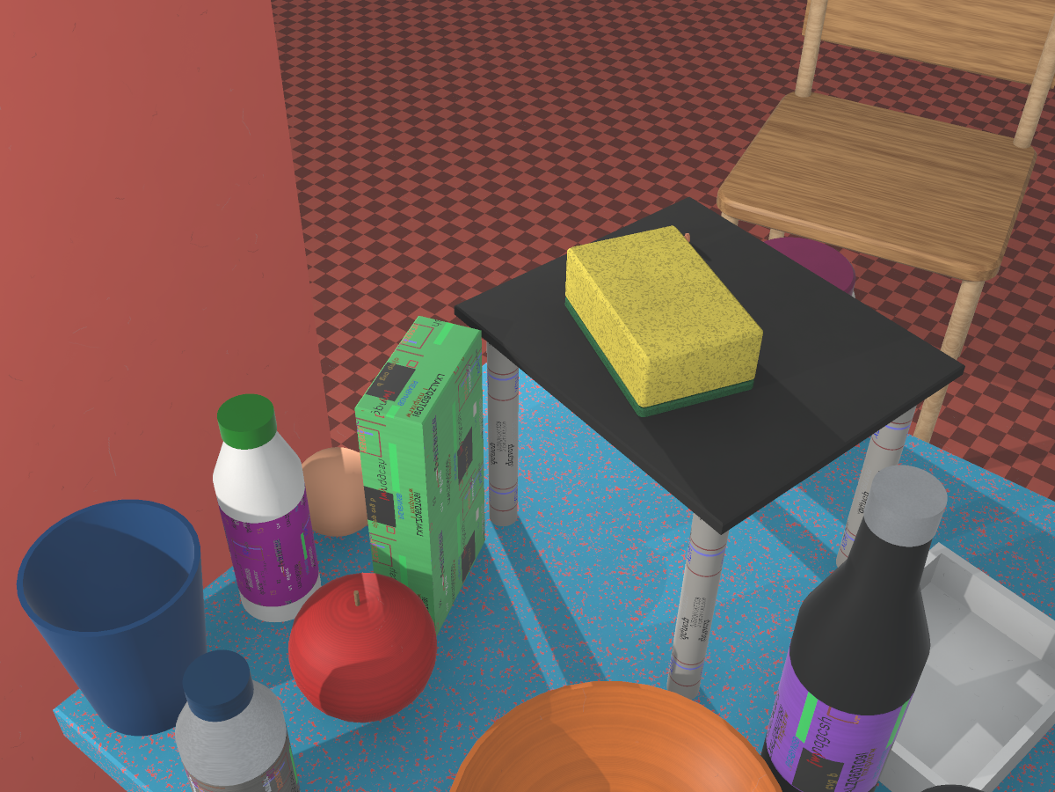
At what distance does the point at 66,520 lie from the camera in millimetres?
628

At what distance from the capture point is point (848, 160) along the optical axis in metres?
1.950

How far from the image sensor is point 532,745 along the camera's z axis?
2.058 feet

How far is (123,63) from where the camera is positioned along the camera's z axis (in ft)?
3.123

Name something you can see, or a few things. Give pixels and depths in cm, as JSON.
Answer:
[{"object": "sponge", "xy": [661, 320], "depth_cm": 59.7}, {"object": "bottle", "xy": [264, 511], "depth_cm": 65.0}]

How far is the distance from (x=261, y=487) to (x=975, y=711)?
419 mm

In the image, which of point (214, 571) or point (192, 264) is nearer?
point (192, 264)

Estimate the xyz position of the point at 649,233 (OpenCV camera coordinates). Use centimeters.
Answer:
(6.7, -9.0, 65.5)

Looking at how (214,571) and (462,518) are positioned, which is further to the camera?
(214,571)

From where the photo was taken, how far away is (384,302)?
2.404 m

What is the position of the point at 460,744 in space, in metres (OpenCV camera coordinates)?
(-0.037, 0.192, 0.654)

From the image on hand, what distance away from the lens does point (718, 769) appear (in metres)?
0.618

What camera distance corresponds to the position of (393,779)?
0.638 m

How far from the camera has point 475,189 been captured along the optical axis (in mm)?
2721

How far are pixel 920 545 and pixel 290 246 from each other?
85.3 cm

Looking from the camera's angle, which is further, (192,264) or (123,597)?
(192,264)

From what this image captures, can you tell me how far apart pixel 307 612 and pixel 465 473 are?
11.9 centimetres

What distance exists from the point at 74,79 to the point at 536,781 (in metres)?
0.646
